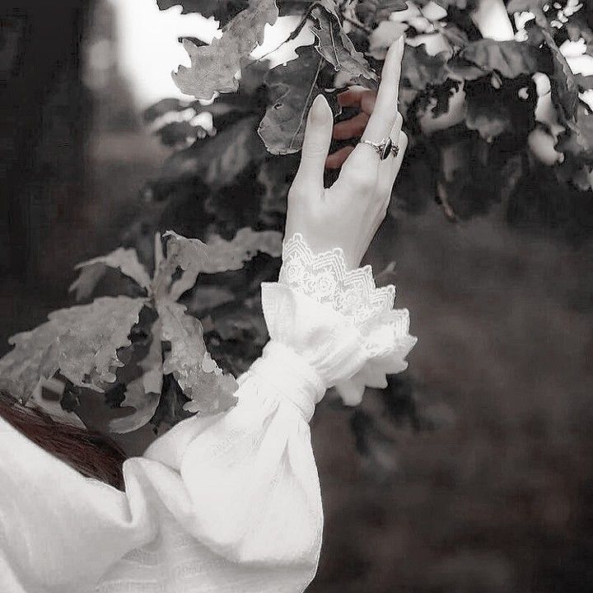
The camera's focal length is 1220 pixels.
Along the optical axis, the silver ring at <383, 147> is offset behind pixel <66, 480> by 10.8 cm.
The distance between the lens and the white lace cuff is 79.7 cm.
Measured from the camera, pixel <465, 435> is 105.6 cm away.
